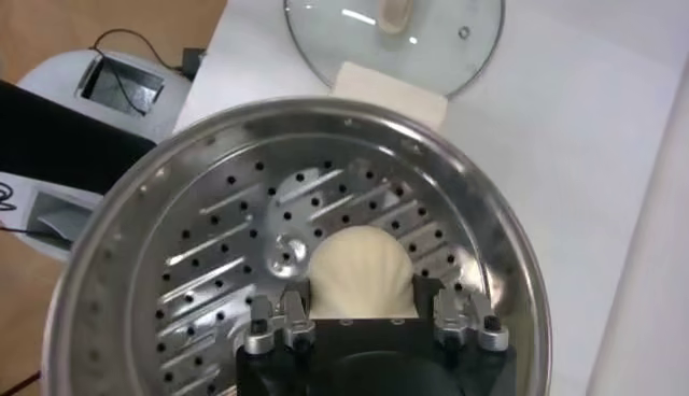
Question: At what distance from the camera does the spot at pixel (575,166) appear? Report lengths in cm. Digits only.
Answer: 46

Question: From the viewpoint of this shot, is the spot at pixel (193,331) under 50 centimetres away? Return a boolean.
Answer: true

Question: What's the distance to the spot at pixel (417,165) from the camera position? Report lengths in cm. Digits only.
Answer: 26

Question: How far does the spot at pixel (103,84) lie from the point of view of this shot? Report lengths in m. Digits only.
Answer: 0.95

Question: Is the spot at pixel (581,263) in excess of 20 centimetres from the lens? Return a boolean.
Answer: true

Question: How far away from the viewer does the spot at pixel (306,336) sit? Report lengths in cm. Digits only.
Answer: 15

